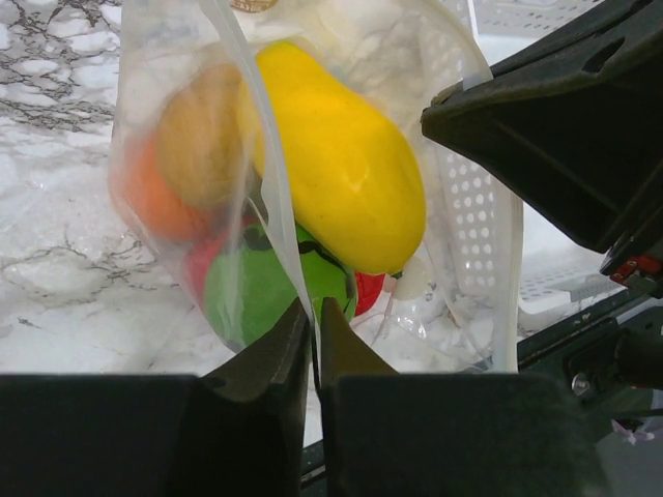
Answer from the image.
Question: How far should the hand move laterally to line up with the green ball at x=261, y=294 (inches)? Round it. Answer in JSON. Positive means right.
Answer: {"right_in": -1}

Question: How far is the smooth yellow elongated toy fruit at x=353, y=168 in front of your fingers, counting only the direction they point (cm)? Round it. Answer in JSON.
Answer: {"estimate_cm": 5}

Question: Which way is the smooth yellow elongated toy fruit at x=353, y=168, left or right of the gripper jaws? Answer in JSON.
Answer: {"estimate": "right"}

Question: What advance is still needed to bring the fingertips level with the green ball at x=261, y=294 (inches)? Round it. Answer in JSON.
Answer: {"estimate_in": 1}

